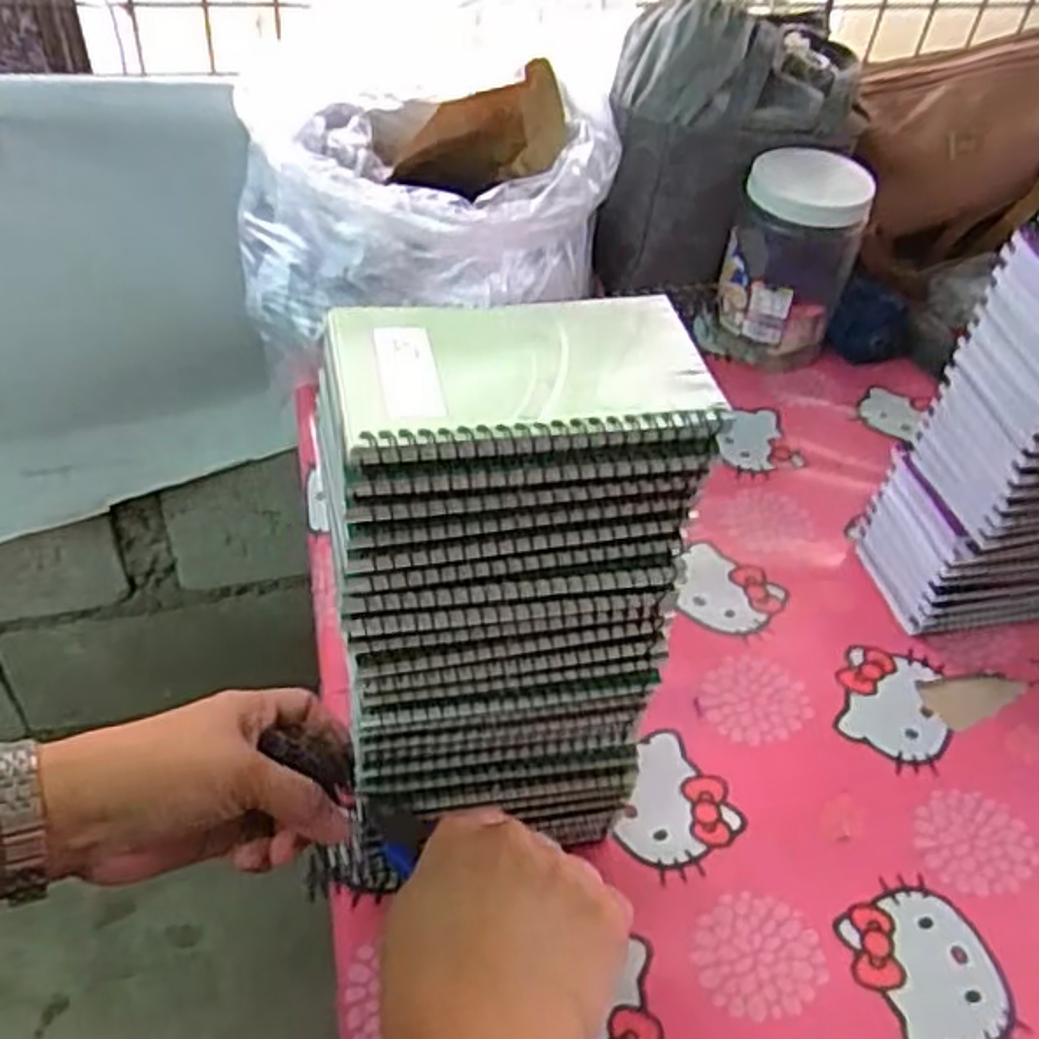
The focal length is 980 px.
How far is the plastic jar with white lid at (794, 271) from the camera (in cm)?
83.1
